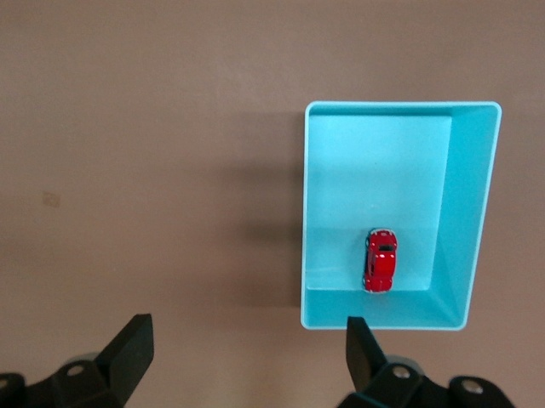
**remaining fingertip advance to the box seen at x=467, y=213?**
11.8 inches ahead.

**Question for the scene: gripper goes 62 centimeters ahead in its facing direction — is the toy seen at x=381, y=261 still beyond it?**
No

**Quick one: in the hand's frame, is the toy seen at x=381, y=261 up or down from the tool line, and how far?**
You'd move 2.8 inches down.

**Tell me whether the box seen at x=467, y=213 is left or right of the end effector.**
Going by the photo, right.

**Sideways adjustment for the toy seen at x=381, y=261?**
Close to 7.2 inches right.

